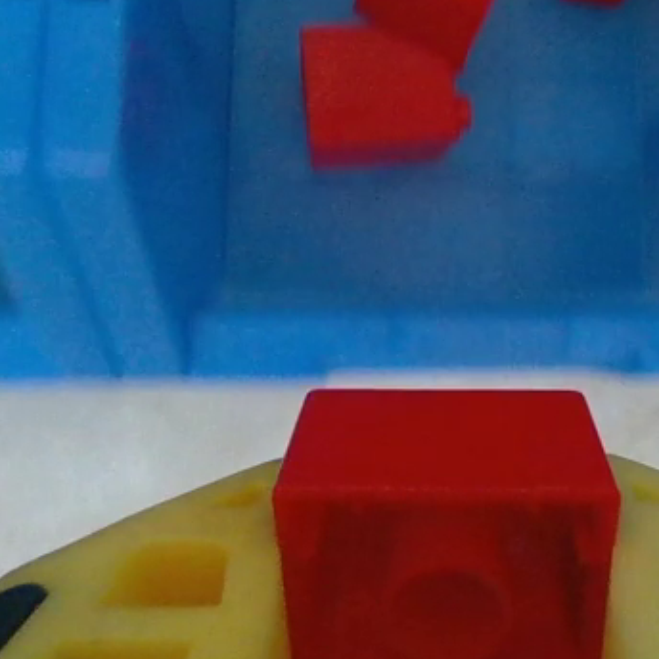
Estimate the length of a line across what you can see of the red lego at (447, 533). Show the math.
Actual size ≈ 2.9 cm
Opposite edges: (276, 533), (615, 533)
Size in pixels = 615 - 276 = 339 px
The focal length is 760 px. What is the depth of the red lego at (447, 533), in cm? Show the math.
Depth = focal length * actual size / size in pixels = 760 * 2.9 / 339 = 6.5 cm
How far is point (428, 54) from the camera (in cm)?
19.5
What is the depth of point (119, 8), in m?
0.109
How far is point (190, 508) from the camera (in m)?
0.078
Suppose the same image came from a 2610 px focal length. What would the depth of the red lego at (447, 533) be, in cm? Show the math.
Depth = focal length * actual size / size in pixels = 2610 * 2.9 / 339 = 22.3 cm
